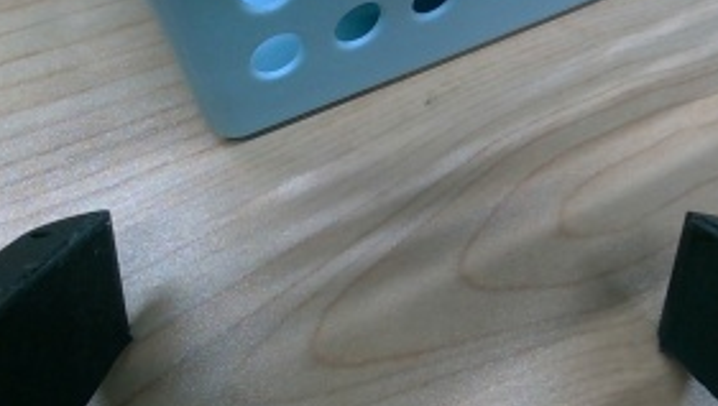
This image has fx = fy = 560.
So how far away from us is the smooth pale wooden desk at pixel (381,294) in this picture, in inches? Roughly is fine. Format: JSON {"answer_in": 4}
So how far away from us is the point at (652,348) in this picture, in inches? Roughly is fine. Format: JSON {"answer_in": 4}
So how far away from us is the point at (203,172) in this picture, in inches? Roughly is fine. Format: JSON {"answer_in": 5}
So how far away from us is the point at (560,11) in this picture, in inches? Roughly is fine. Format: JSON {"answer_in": 6}
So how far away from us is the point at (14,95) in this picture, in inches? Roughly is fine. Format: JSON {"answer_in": 5}
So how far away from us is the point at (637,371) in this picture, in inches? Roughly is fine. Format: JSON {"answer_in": 4}
